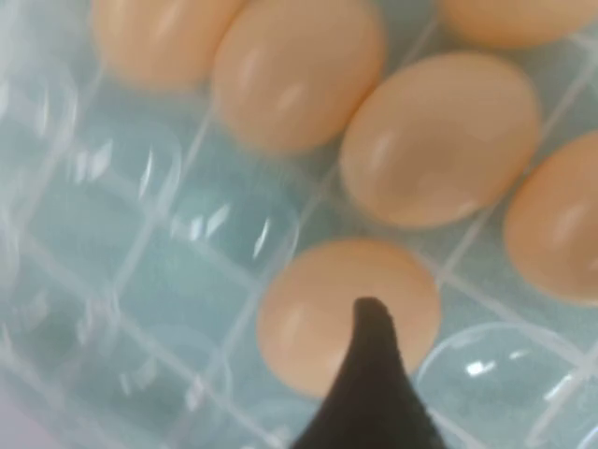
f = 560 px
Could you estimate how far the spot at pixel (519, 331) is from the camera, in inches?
~6.8 in
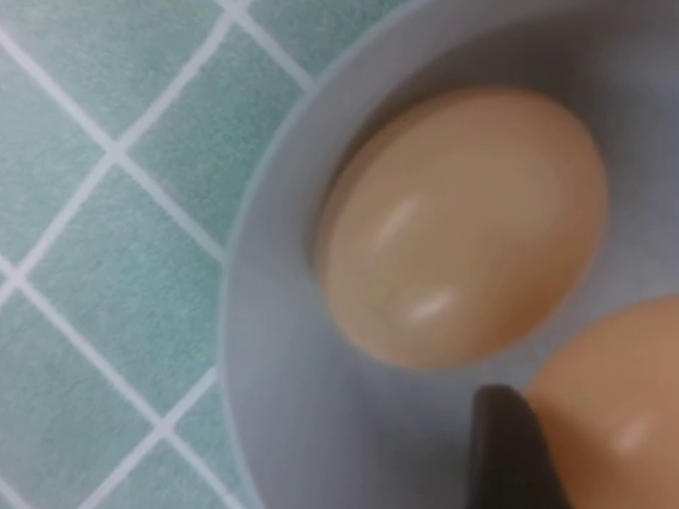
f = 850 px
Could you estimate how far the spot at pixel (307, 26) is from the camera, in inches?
~7.3 in
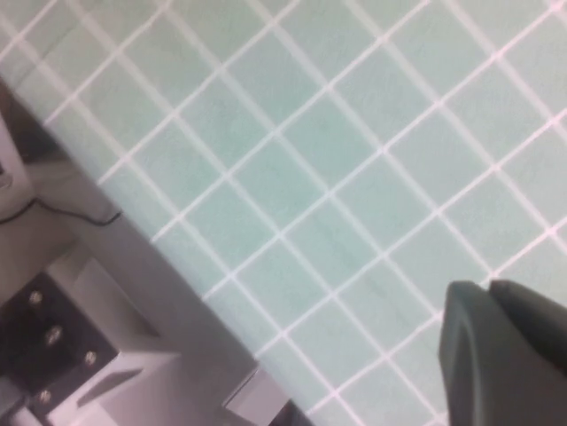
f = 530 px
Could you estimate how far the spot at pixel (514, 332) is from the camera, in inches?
~3.5 in
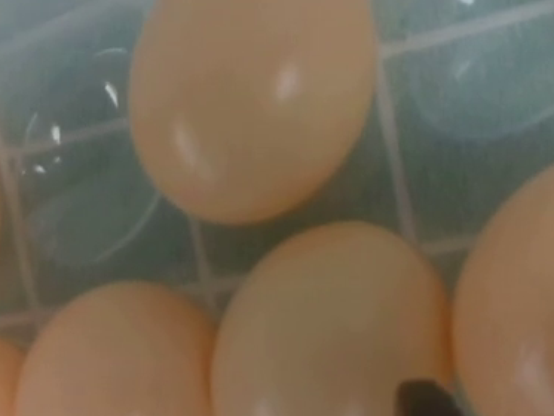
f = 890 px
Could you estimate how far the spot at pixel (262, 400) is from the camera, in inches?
~6.2 in
